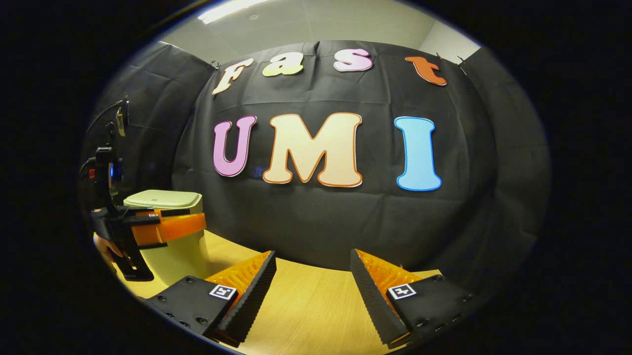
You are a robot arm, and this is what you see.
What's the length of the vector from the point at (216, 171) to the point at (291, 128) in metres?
~0.424 m

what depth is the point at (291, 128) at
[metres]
~0.548 m

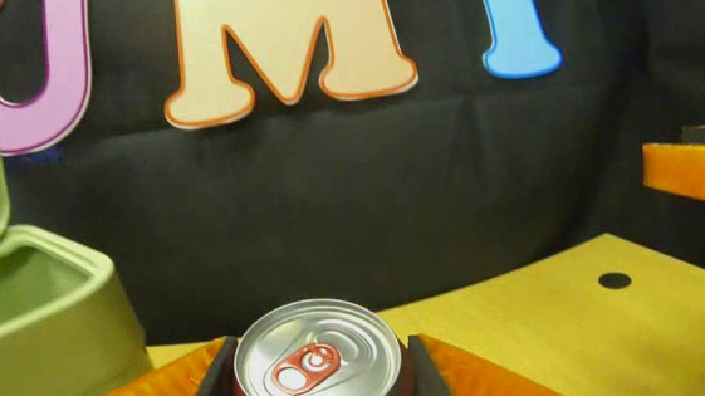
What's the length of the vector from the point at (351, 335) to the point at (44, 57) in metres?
~0.530 m

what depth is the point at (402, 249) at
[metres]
~0.584 m

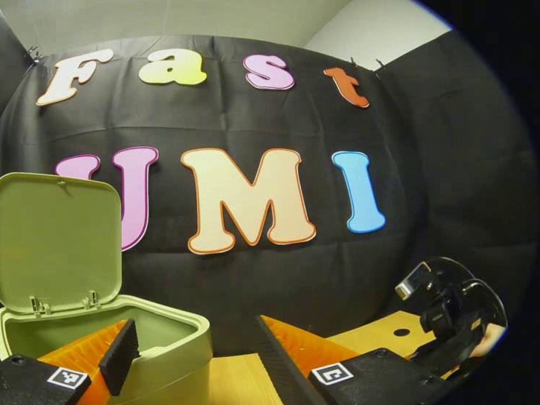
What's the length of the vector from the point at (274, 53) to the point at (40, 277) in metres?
~1.074 m

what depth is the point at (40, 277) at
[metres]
~0.140 m

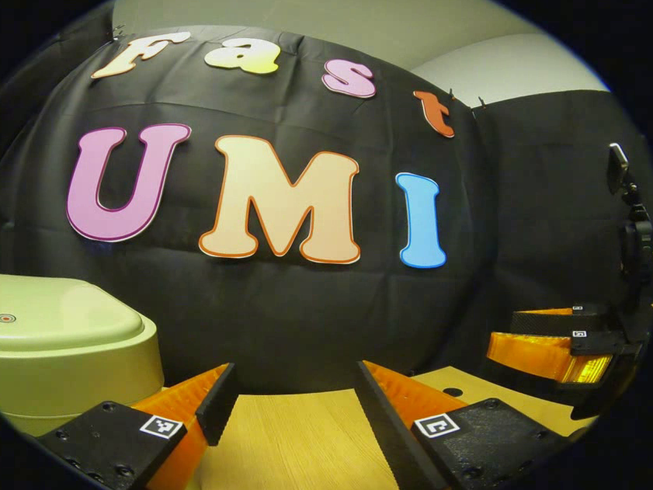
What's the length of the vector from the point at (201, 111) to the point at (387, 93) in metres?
~0.599 m

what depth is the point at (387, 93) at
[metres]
~0.675 m

